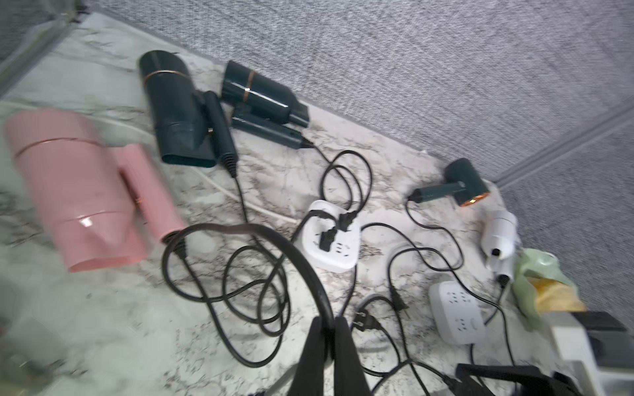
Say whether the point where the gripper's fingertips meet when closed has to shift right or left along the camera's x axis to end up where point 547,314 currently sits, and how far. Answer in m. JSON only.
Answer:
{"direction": "right", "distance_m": 0.197}

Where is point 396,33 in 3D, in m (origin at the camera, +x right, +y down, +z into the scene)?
(0.149, -0.322, 0.453)

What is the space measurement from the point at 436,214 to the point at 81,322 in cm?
60.7

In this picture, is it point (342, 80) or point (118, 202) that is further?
point (342, 80)

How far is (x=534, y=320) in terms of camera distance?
1.574 feet

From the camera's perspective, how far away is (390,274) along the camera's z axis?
39.1 cm

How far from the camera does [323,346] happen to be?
7.6 centimetres

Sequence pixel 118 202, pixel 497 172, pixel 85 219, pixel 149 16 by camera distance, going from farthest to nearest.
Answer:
pixel 497 172 > pixel 149 16 > pixel 118 202 > pixel 85 219

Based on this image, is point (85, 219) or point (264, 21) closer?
point (85, 219)

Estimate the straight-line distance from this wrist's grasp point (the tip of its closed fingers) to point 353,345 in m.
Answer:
0.024

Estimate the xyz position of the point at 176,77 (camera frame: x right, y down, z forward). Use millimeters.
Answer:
(-205, -162, 307)

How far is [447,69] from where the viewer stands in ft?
1.673

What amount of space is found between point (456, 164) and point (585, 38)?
0.323m

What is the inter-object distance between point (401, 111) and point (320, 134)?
0.258m

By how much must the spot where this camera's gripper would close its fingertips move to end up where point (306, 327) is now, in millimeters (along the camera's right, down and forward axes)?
(-24, 107, 201)

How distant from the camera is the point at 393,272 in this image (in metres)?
0.402

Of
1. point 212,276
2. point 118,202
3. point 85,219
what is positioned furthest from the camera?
point 212,276

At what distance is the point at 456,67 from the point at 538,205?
0.528 m

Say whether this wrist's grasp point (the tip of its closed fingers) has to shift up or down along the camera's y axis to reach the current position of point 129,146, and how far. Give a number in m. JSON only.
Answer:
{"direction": "up", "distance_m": 0.114}

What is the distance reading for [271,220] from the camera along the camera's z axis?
34.2 cm

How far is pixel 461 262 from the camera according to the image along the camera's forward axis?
500 mm

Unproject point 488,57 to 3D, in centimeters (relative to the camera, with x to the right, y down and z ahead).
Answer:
(36.4, -29.9, 49.0)

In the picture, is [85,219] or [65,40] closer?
[85,219]

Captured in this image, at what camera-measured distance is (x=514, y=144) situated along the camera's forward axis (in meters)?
0.691

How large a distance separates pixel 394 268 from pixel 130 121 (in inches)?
18.40

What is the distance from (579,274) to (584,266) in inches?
0.95

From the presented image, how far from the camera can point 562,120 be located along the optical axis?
2.040 feet
